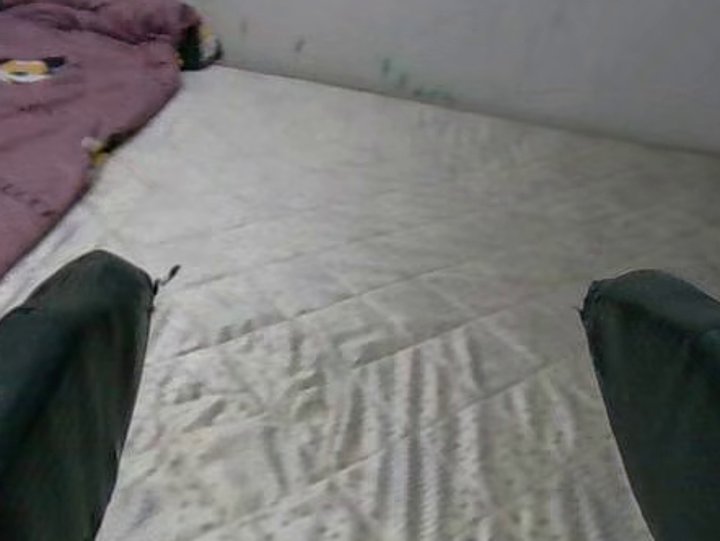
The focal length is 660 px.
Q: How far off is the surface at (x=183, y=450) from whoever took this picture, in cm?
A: Around 53.7 cm.
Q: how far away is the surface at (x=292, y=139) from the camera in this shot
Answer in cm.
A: Roughly 109.2 cm from the viewpoint.
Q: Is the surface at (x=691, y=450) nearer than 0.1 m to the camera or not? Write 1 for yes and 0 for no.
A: 1
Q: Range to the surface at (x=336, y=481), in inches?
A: I'd say 21.2 in.
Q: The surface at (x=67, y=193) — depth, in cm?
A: I'd say 80.5 cm.
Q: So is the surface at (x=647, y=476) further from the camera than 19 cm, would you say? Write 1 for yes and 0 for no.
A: 0
